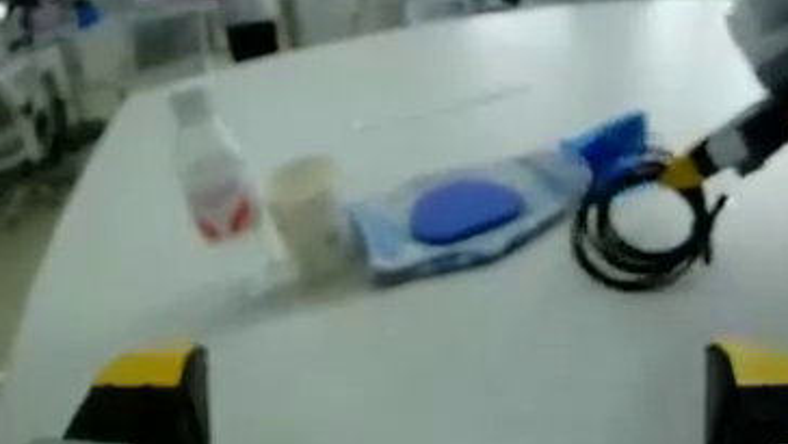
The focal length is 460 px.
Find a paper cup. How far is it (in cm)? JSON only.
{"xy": [306, 209], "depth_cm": 32.6}
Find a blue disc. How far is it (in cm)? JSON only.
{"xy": [460, 209], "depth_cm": 41.9}
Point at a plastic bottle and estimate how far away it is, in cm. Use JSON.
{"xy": [213, 180], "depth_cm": 29.3}
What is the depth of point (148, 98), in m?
0.882
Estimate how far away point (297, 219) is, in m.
0.327
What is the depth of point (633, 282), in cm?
32.7
